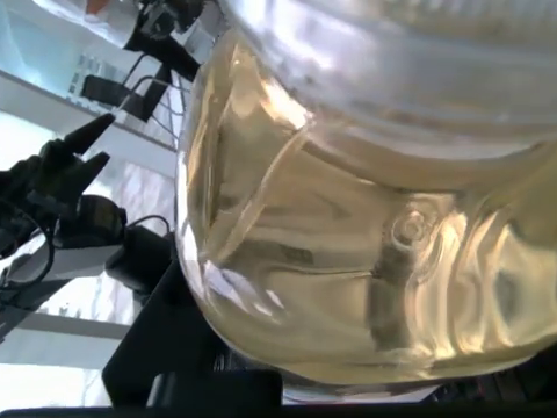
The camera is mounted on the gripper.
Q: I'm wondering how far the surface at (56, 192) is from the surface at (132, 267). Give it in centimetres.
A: About 13.6 centimetres apart.
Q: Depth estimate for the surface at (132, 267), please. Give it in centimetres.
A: Looks like 49.9 centimetres.
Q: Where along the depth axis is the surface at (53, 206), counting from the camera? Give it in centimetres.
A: It's about 40.8 centimetres away.
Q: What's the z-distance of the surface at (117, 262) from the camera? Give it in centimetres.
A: 48.6 centimetres or so.
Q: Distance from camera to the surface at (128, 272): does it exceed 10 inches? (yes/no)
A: Yes
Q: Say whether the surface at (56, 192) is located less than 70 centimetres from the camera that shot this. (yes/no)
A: Yes
